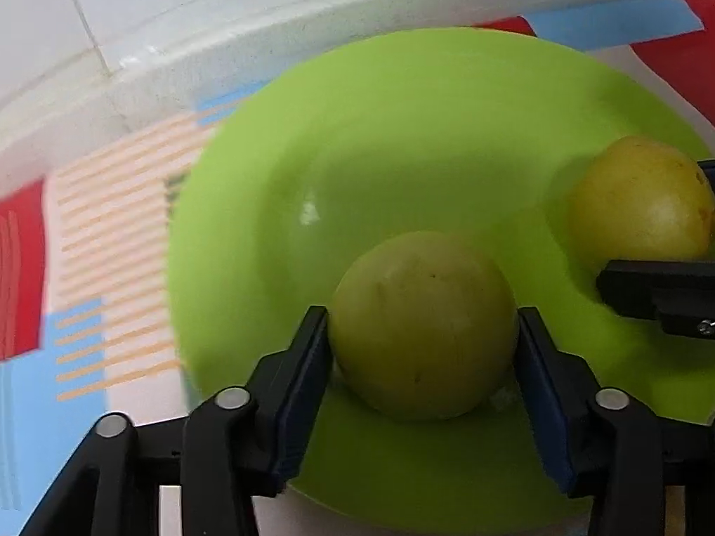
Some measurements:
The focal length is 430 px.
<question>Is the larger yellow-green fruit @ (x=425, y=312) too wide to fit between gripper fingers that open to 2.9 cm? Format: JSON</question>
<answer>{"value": true}</answer>
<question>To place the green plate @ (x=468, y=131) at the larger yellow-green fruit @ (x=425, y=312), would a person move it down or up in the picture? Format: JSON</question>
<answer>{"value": "down"}</answer>
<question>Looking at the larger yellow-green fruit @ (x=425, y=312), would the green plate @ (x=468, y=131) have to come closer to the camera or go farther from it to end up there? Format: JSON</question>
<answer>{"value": "closer"}</answer>
